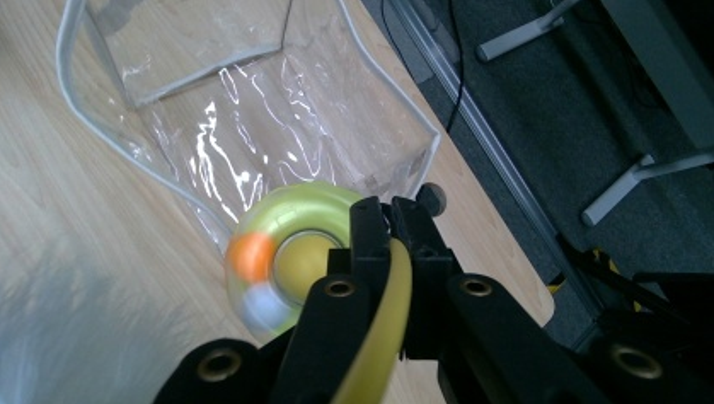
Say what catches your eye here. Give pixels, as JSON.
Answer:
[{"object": "toy", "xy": [285, 253]}]

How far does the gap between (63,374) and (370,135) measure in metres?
0.428

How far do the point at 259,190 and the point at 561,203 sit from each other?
1.389 m

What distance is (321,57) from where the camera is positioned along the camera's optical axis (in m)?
0.507

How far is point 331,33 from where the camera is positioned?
20.42 inches

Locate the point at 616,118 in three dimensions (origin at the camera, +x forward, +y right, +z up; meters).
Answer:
(1.666, 1.171, 0.378)

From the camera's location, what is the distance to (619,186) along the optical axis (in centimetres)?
154.8

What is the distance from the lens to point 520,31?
1534mm

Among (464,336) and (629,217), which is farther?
(629,217)

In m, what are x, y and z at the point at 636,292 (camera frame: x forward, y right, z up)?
(1.251, 0.947, -0.306)

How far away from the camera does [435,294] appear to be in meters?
0.082

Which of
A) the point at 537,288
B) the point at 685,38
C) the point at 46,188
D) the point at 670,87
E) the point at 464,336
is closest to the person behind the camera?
the point at 464,336

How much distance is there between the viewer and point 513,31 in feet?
4.986

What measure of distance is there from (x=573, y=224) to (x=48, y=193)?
161.7cm

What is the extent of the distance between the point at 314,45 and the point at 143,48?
21.0 cm

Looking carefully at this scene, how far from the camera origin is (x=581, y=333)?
4.713 feet

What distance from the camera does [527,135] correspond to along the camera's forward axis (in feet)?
4.884

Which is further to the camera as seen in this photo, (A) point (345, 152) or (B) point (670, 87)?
(B) point (670, 87)
